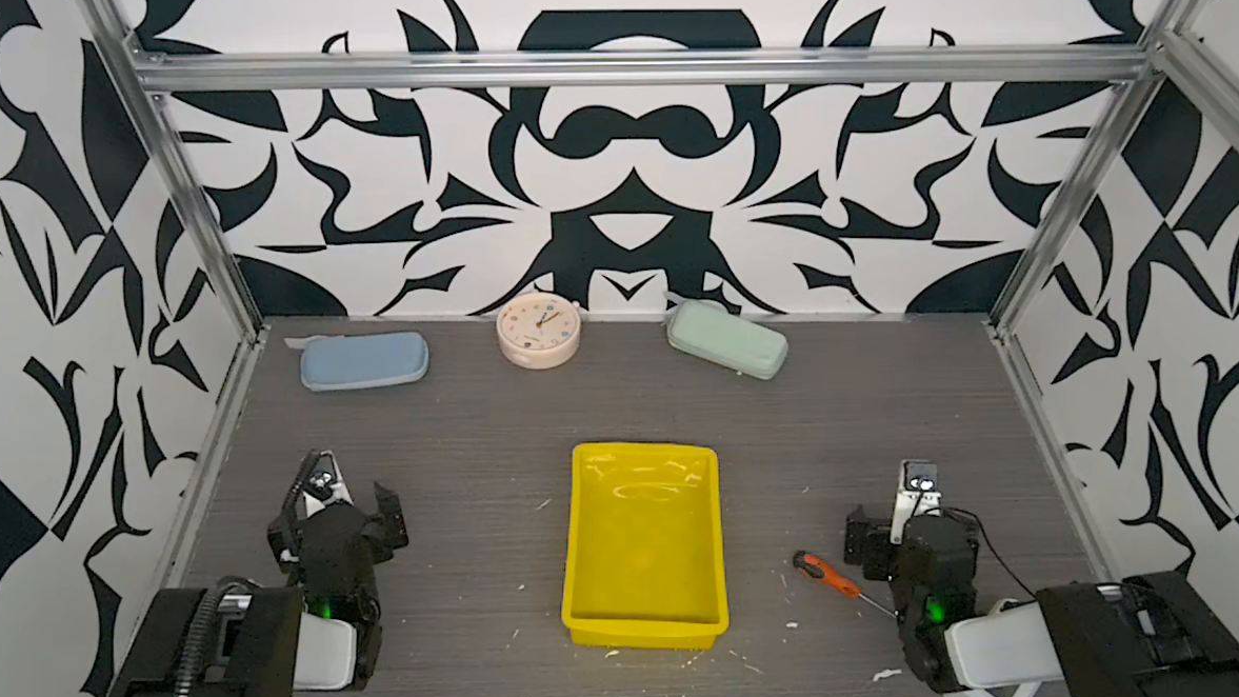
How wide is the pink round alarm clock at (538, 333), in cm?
13.1
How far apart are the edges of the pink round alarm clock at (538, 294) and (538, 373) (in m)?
0.134
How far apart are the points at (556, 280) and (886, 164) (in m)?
0.496
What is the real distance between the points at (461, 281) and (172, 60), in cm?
46.5
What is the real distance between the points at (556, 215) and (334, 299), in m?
0.385
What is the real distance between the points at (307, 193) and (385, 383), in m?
0.283
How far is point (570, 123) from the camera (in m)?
1.031
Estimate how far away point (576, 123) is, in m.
1.031
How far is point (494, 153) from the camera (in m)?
1.065
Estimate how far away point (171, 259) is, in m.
1.069
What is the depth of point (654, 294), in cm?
124.2
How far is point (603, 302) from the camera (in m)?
1.248
